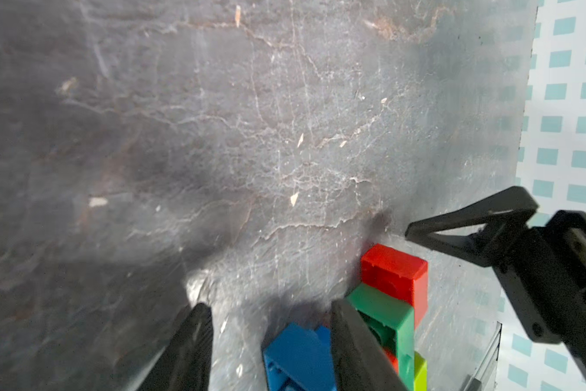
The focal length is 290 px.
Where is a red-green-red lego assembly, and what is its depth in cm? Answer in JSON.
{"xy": [394, 272], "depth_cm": 16.6}
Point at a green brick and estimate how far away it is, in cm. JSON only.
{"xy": [386, 313], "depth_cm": 15.8}
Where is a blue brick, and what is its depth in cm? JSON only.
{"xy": [296, 356], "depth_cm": 12.2}
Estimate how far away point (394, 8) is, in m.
0.175
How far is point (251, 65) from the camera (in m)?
0.107
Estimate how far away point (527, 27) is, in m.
0.511
